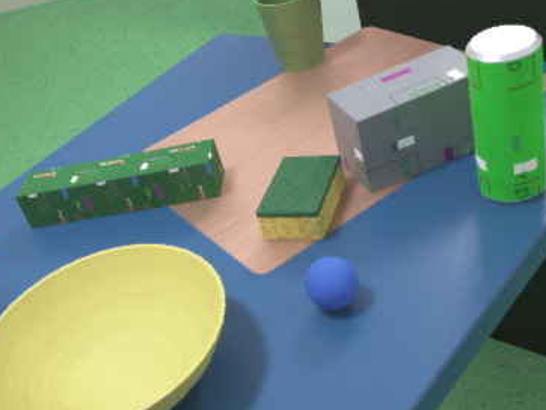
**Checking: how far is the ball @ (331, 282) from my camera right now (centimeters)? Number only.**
56.0

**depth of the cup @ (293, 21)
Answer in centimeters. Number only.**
88.5

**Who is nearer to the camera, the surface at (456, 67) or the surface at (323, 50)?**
surface at (456, 67)

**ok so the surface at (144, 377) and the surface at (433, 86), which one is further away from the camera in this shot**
surface at (433, 86)

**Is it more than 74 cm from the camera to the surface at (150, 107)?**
Yes.

